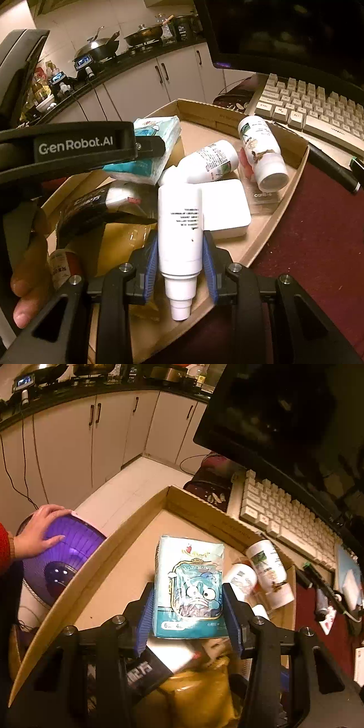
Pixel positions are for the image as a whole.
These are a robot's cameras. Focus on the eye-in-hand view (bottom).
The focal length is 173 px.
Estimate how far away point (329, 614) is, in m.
0.227
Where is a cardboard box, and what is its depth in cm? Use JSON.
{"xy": [123, 538], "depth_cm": 15.5}
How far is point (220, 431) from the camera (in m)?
0.247
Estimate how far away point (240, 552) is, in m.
0.230
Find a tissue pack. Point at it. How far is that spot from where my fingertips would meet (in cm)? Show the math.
Where the fingertips would meet: at (188, 592), depth ≈ 13.1 cm
Tissue pack: at (189, 585), depth ≈ 11.1 cm
Forward = object depth - fingertip depth = 11.1 - 13.1 = -2.0 cm
Right of the fingertips ≈ 0.1 cm
Down from the fingertips ≈ -1.0 cm
Straight-line distance = sqrt(forward^2 + right^2 + down^2) = sqrt((-2.0)^2 + 0.1^2 + (-1.0)^2) = 2.2 cm
